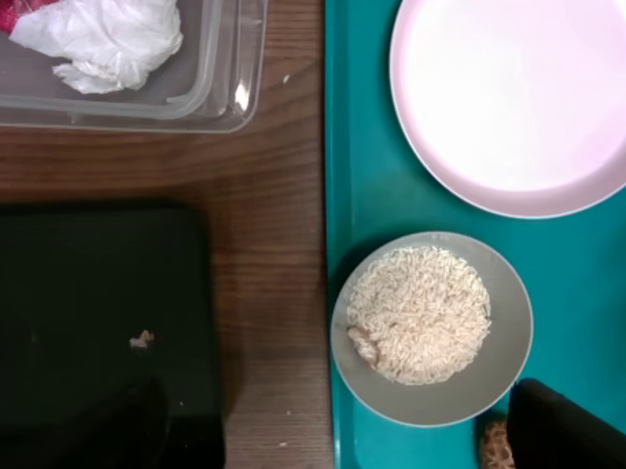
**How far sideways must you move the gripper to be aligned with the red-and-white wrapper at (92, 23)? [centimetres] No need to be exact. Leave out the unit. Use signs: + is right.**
-13

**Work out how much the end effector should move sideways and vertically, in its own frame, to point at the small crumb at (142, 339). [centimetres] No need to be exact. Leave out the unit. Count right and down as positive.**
[-13, 12]

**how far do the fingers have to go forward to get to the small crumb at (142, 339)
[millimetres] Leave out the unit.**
167

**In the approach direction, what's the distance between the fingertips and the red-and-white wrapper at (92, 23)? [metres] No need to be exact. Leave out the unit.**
0.19

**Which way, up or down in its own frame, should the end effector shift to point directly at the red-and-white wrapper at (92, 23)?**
up

